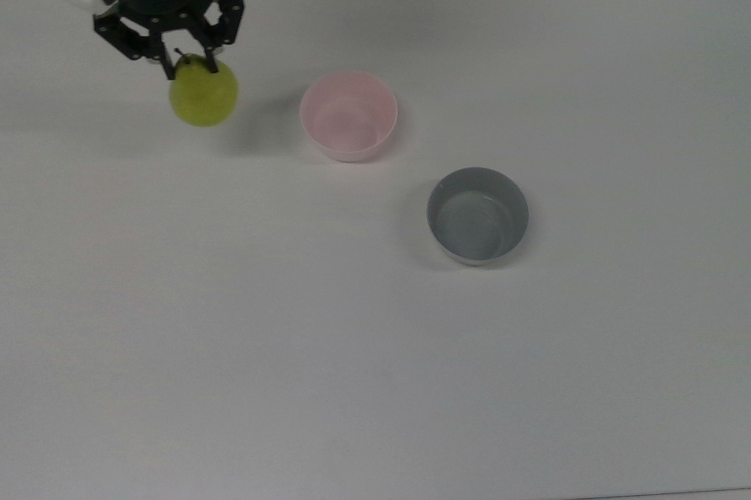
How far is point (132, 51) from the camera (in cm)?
72.1
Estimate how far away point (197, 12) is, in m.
0.696
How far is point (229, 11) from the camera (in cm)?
70.5
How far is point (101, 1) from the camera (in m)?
0.570
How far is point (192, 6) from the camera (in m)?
0.689
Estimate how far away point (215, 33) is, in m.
0.740
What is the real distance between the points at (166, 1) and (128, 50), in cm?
10.1
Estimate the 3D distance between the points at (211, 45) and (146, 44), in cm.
6.2
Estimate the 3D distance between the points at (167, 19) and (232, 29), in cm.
6.2
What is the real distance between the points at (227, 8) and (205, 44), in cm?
5.3
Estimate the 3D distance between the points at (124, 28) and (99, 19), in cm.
3.3
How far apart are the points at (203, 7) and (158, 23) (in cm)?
4.2
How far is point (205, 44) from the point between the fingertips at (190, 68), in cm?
5.6
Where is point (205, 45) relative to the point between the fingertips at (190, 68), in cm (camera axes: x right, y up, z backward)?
2.9, 1.5, 4.5
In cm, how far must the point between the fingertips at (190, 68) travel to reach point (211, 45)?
5.7
